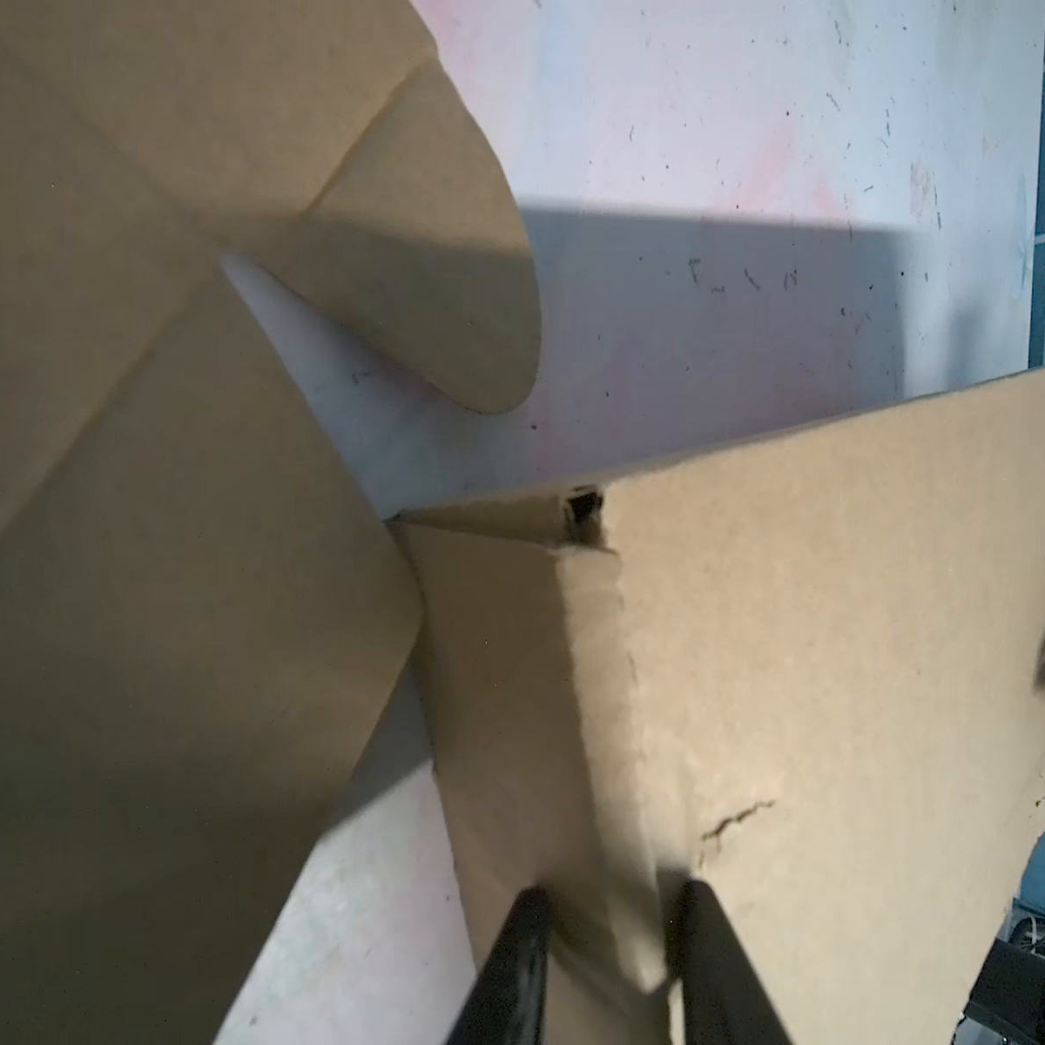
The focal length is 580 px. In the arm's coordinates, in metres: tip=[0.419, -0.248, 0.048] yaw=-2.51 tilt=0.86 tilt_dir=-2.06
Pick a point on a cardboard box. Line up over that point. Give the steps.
Cardboard box: at (111, 607)
Spot straight below the gripper: (484, 831)
Offset right in the picture: about -0.053 m
Offset up in the picture: about 0.048 m
Picture right, in the arm's axes = (cos(yaw), sin(yaw)) = (cos(-2.51), sin(-2.51)) = (-0.807, -0.590)
Picture up, in the arm's axes = (-sin(yaw), cos(yaw)) = (0.590, -0.807)
Move = offset right * picture right + offset up * picture up = -0.053 * (-0.807, -0.590) + 0.048 * (0.590, -0.807) = (0.071, -0.007) m
Target = tip + move = (0.419, -0.248) + (0.071, -0.007) = (0.490, -0.255) m
Length of the move = sqrt(0.071^2 + (-0.007)^2) = 0.071 m
Lined up already (within 0.02 m)? 0.071 >= 0.02, so no
